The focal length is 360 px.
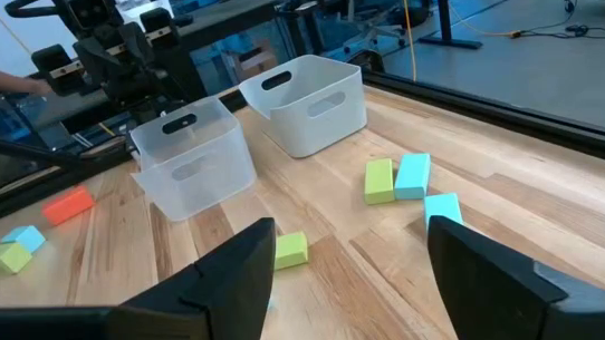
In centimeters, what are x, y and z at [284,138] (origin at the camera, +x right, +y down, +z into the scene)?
(-2.4, -4.2, 49.3)

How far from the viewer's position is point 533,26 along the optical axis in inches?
116.86

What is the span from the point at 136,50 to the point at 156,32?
7.2cm

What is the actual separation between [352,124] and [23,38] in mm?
2867

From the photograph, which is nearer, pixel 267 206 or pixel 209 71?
pixel 267 206

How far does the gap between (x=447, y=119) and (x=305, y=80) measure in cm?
27.3

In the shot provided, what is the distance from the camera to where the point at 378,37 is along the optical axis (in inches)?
142.87

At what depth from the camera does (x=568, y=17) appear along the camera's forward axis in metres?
2.903

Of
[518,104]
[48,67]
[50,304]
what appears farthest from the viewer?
[518,104]

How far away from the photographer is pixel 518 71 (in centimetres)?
239.6

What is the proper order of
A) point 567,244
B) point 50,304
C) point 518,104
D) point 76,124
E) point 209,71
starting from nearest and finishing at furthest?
point 567,244 → point 50,304 → point 76,124 → point 518,104 → point 209,71

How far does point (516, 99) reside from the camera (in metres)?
2.109

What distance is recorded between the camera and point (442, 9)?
3.232 m

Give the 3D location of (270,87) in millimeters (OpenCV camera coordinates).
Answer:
(-55, -146, 645)

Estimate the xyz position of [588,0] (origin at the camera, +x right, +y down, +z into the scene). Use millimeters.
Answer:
(2535, -1505, 3036)

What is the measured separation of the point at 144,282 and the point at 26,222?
369 millimetres

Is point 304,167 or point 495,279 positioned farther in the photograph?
point 304,167

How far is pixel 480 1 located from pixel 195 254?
464.9cm

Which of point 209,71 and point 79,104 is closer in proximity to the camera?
point 79,104

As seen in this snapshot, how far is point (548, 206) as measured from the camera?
294 millimetres

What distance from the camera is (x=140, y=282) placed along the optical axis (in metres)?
0.386

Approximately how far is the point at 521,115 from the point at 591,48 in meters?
2.717

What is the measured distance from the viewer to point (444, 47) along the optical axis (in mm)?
3241
